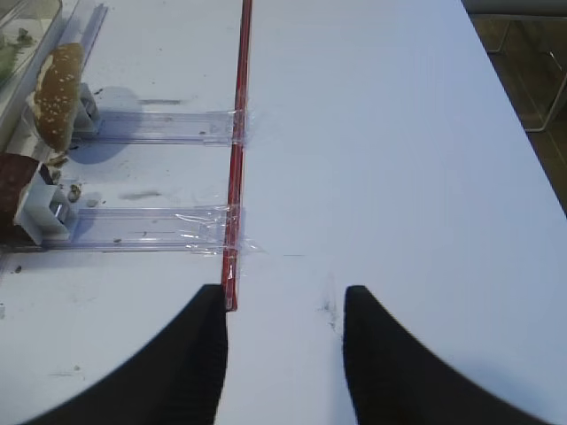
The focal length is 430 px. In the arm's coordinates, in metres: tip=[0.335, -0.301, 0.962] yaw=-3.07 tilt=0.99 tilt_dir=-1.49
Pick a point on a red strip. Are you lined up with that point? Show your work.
Red strip: pixel (237, 160)
Spot straight below the gripper: (284, 418)
Error right in the picture ~ -0.043 m
Error up in the picture ~ 0.203 m
Picture right, in the arm's axes = (cos(yaw), sin(yaw)) = (cos(-3.07), sin(-3.07)) = (-0.997, -0.072)
Picture up, in the arm's axes = (-sin(yaw), cos(yaw)) = (0.072, -0.997)
Move = error right * picture right + error up * picture up = -0.043 * (-0.997, -0.072) + 0.203 * (0.072, -0.997) = (0.057, -0.199) m
Goal = tip + move = (0.335, -0.301) + (0.057, -0.199) = (0.392, -0.500) m
Length of the move = sqrt(0.057**2 + (-0.199)**2) = 0.207 m
Lined up (within 0.02 m)? 0.207 >= 0.02, so no
